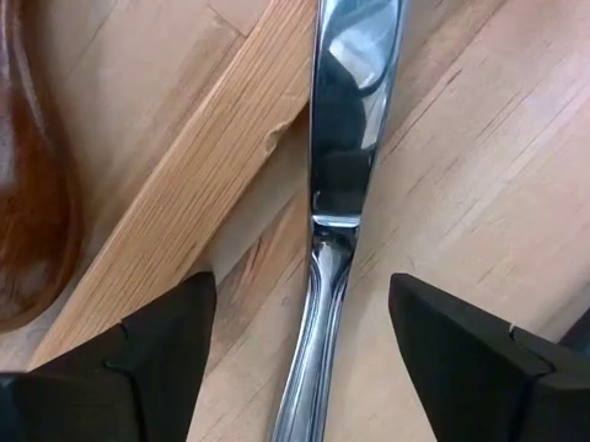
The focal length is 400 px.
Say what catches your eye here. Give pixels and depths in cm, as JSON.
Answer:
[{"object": "silver knife", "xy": [341, 184], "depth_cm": 8.6}, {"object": "pale wooden handle", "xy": [187, 210], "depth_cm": 8.7}]

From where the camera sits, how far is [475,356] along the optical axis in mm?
69

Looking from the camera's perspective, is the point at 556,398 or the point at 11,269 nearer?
the point at 556,398

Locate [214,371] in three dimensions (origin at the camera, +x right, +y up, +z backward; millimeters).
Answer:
(-23, -42, -109)

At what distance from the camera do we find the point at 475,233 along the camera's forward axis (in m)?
0.11

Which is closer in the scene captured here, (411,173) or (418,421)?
(411,173)

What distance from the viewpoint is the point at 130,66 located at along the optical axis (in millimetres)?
86

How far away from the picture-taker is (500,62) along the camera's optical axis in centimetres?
10.0

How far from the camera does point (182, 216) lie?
0.09m

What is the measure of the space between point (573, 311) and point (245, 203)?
10.4cm

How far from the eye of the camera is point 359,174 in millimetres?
86

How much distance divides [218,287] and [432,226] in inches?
2.31

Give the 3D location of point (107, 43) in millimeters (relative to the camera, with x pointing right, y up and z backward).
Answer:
(-41, 39, -84)

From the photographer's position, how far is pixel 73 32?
0.08 m

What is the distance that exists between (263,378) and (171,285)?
0.04 meters

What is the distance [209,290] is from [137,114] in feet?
0.15

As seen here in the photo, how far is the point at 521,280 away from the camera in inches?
4.66

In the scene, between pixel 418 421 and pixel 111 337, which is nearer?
pixel 111 337
